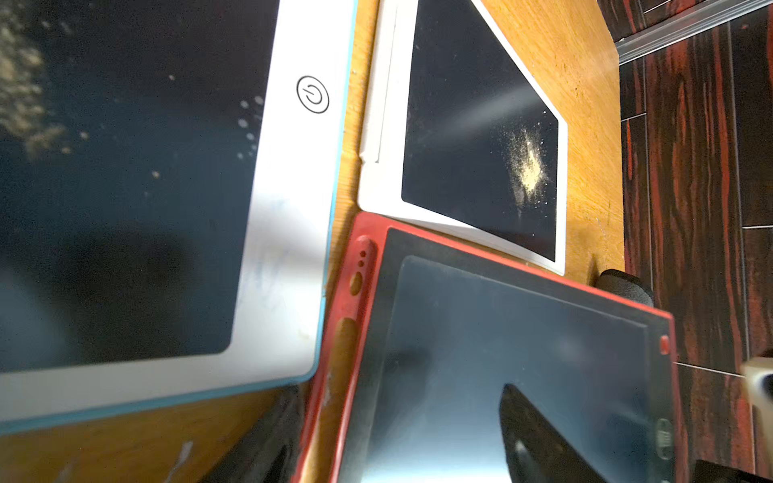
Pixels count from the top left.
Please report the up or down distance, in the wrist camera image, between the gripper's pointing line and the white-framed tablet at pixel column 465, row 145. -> 6.4 cm up
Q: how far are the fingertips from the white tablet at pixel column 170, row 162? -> 9.7 cm
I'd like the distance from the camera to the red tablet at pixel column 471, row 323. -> 12.6 cm
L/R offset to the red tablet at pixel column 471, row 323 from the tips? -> 3.5 cm right
